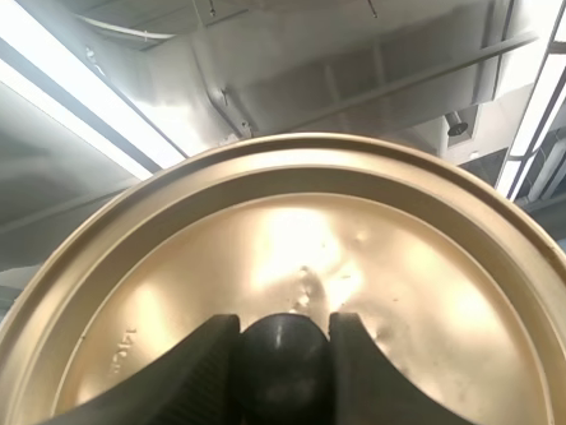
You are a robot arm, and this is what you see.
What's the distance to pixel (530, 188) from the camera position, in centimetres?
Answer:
About 399.1 centimetres
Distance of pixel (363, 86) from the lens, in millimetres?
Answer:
About 2120 millimetres
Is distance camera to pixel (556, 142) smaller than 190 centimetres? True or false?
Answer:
False
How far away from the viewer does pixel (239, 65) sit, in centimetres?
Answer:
About 196.2 centimetres
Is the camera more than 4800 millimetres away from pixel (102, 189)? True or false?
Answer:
False
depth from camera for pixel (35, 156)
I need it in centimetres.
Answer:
About 213.2 centimetres
